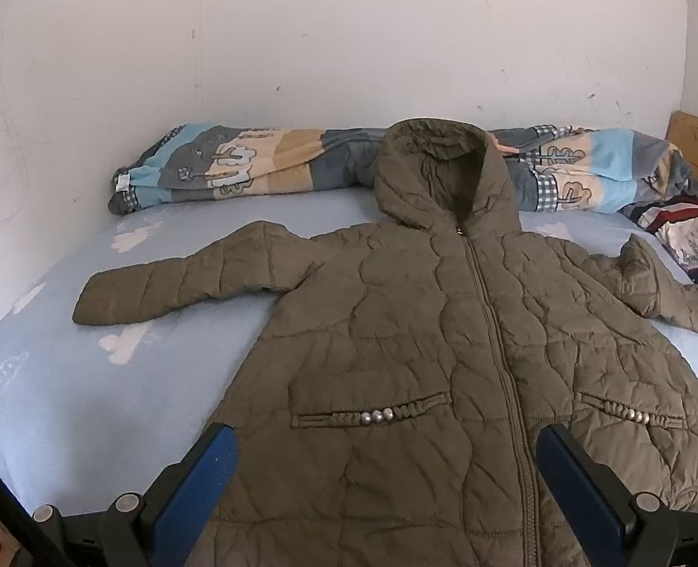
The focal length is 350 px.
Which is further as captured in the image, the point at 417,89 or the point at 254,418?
the point at 417,89

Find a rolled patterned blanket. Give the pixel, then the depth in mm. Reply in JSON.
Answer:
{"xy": [253, 168], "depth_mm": 839}

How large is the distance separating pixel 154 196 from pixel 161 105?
44.6 cm

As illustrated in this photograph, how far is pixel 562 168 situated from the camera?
2.428ft

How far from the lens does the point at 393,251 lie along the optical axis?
1.679 ft

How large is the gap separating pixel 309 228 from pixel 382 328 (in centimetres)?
37.4

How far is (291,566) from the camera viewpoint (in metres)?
0.182

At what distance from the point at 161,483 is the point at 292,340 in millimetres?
289

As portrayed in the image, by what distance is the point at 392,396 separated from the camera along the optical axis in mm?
294

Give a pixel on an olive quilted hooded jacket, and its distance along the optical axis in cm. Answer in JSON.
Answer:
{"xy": [424, 375], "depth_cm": 31.1}

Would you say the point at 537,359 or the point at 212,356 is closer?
the point at 537,359

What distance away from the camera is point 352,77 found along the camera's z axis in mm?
1113

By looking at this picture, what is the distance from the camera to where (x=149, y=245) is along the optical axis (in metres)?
0.684

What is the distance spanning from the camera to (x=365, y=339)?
1.172ft

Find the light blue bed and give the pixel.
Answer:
(74, 399)

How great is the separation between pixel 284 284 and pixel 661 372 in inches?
18.40

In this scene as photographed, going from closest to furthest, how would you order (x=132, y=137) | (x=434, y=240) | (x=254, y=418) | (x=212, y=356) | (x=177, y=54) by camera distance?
1. (x=254, y=418)
2. (x=212, y=356)
3. (x=434, y=240)
4. (x=132, y=137)
5. (x=177, y=54)

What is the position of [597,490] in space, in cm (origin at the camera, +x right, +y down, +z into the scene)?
(5.9, 4.8, 5.8)

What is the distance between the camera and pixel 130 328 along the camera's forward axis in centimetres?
44.7

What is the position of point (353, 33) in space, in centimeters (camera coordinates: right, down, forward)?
(-1.2, -88.3, 101.9)
